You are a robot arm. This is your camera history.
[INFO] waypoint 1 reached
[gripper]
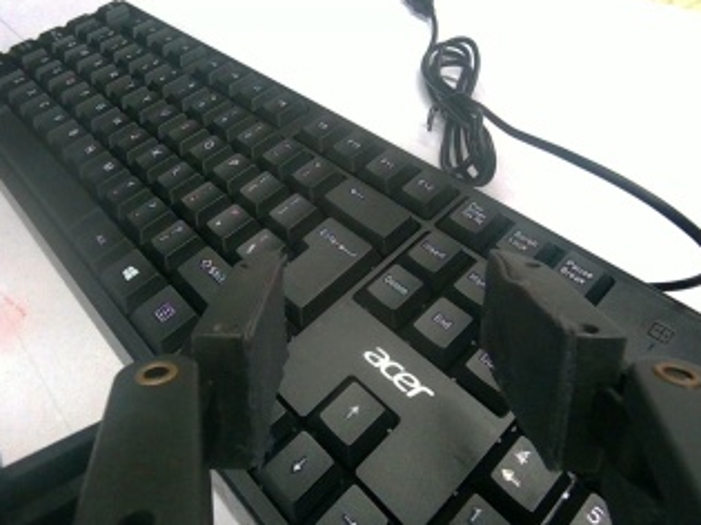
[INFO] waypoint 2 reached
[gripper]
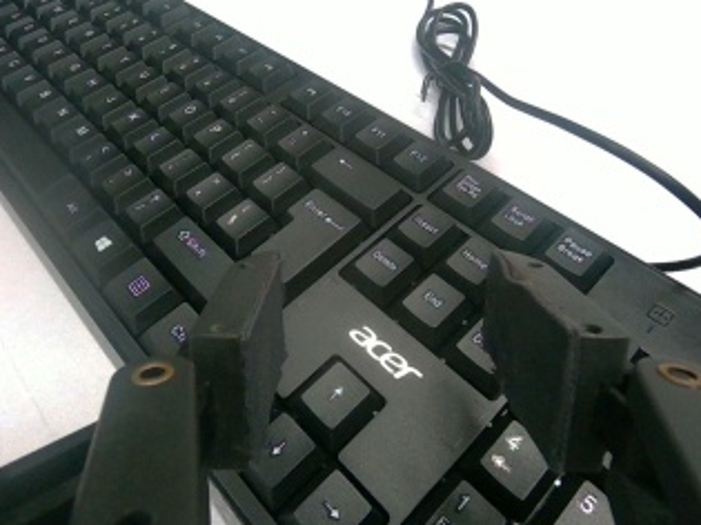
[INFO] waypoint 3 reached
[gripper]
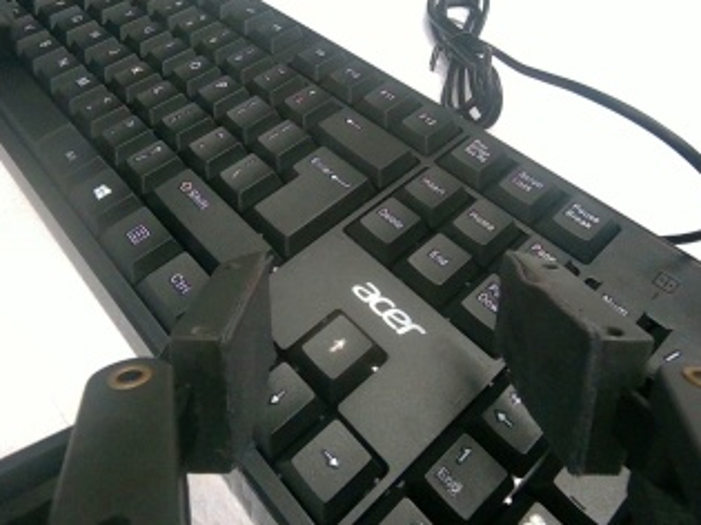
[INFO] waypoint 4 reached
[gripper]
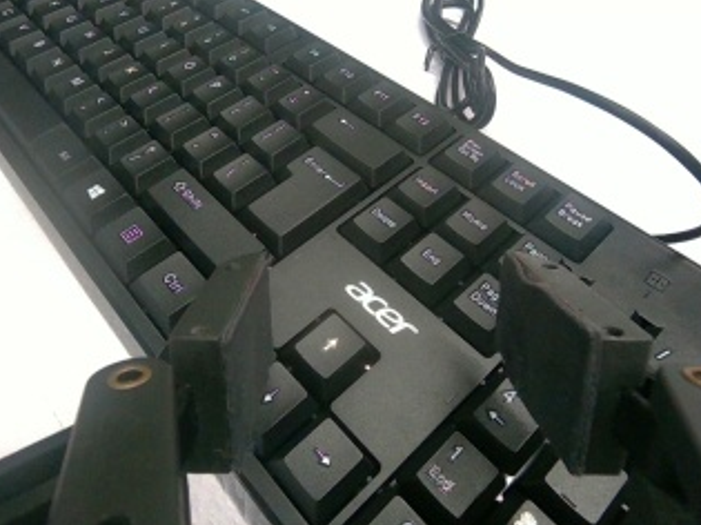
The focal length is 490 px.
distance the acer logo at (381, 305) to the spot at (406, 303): 0.007 m
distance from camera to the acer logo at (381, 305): 0.131 m
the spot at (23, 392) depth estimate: 0.133 m
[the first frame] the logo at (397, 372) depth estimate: 0.140 m
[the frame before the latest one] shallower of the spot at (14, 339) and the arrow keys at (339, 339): the arrow keys at (339, 339)
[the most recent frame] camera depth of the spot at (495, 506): 0.102 m
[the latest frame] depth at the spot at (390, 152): 0.158 m
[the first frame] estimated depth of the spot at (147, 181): 0.200 m
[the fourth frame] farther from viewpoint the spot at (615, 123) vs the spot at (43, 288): the spot at (615, 123)
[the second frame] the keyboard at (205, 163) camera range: 0.175 m
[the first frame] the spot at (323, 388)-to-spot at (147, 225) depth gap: 0.042 m
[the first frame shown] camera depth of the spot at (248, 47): 0.303 m
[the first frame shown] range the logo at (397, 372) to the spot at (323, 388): 0.022 m
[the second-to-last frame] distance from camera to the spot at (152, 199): 0.152 m
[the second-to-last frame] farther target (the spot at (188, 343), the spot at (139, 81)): the spot at (139, 81)
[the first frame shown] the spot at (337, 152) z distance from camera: 0.196 m
